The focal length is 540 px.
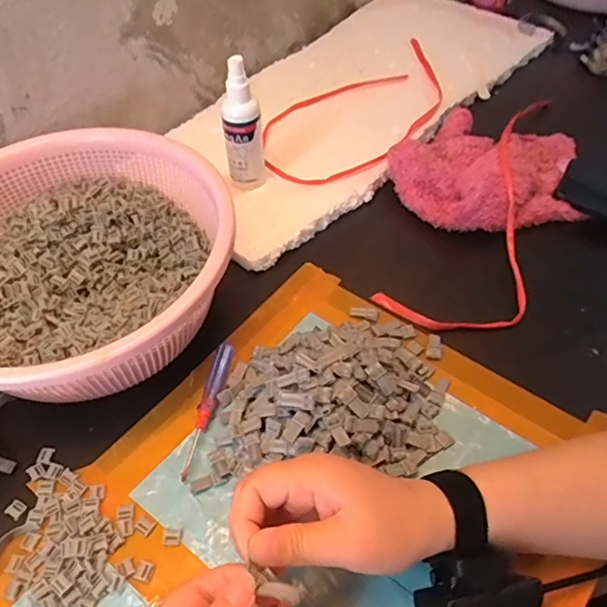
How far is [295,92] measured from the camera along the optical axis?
68.3 cm

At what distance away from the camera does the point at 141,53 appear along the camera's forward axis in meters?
0.58

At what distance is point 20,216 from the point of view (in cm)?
49.4

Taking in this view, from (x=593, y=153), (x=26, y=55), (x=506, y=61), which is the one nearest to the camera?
(x=26, y=55)

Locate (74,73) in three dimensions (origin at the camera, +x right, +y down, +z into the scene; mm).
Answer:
(-222, -221, 531)

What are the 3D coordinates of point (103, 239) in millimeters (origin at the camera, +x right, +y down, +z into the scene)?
(-187, -58, 499)

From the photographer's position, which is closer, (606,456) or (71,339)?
(606,456)

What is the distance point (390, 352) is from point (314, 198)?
0.664 feet

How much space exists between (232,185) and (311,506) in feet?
1.27

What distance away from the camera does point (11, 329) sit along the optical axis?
42.0cm

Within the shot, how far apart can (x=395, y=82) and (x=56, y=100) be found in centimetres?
38.4

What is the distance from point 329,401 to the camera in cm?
39.3

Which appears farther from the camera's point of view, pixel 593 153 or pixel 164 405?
pixel 593 153

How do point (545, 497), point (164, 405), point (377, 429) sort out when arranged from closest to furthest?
1. point (545, 497)
2. point (377, 429)
3. point (164, 405)

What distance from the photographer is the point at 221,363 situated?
0.45 meters

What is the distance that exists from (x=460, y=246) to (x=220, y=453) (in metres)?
0.32

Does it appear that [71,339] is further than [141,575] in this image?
Yes

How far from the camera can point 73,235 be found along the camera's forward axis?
19.47 inches

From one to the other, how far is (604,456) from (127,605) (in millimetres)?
317

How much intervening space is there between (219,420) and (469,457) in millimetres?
196

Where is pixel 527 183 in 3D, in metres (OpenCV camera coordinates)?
(0.214, -0.112, 0.537)

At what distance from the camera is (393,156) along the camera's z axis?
0.57 m

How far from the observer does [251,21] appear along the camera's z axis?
2.198 ft
